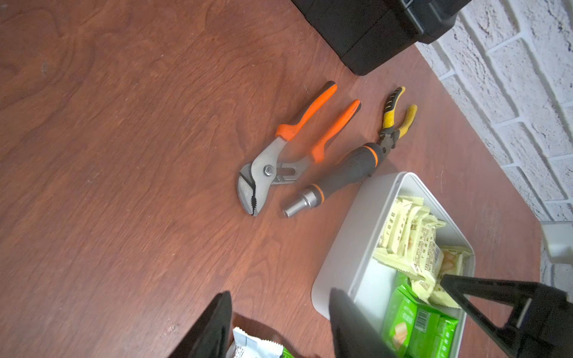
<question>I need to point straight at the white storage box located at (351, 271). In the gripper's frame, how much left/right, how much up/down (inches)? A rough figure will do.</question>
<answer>3 in right / 3 in down.</answer>
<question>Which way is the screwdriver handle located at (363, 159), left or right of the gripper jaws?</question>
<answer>Right.</answer>
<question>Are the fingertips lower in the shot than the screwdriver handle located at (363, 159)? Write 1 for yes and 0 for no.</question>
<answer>1.</answer>
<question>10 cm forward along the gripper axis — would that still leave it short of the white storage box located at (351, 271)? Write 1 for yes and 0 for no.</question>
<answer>0</answer>
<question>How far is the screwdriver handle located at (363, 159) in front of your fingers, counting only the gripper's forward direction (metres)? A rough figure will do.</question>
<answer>0.16 m.</answer>
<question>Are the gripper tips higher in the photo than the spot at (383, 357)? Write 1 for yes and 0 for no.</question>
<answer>1.</answer>
